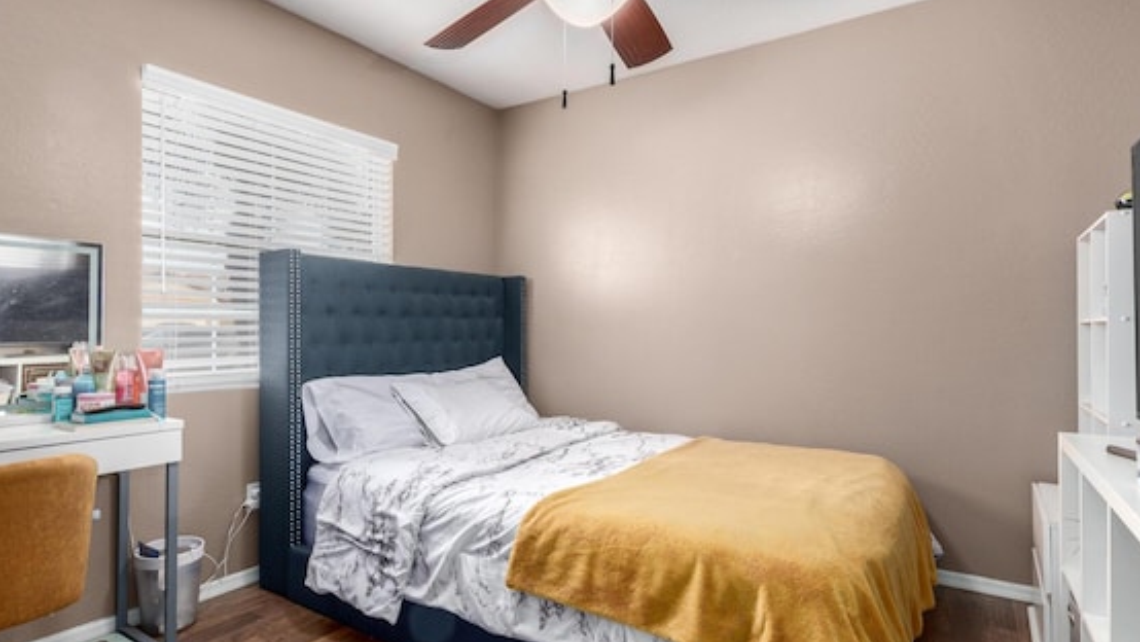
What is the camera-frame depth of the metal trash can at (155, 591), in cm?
250.4
